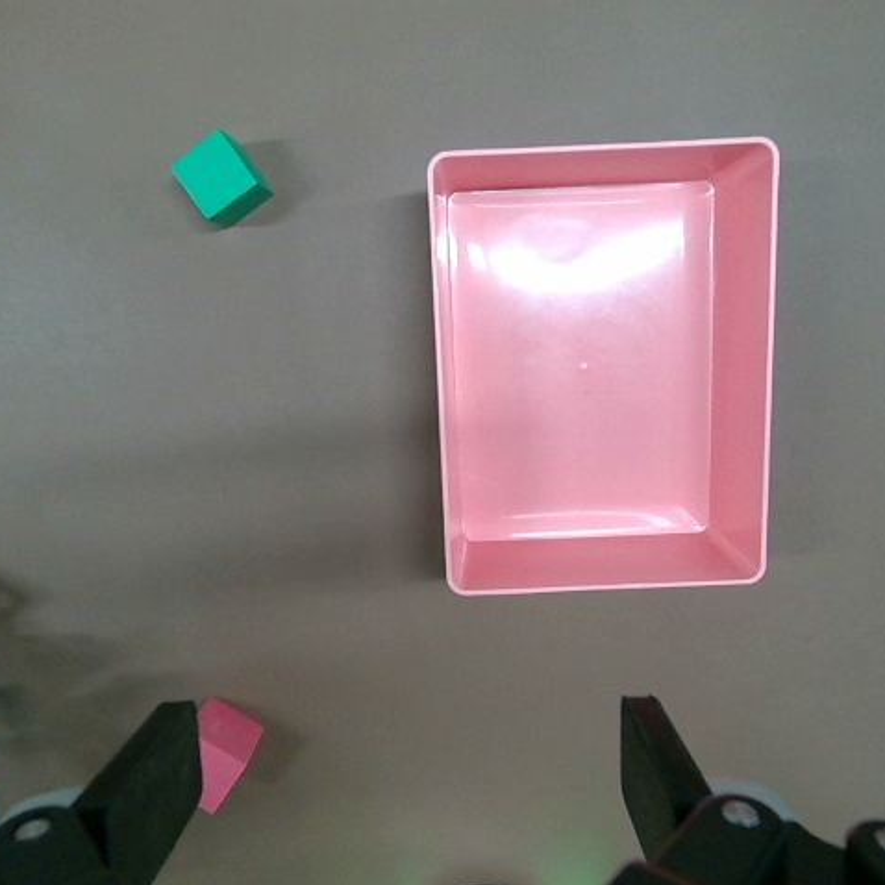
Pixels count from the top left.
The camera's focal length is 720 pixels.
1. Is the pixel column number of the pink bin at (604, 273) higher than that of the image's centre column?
Yes.
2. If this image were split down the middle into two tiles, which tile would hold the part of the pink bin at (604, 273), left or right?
Right.
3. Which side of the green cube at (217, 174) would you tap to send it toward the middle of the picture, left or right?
Left.
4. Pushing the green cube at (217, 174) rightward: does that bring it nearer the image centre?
Yes.
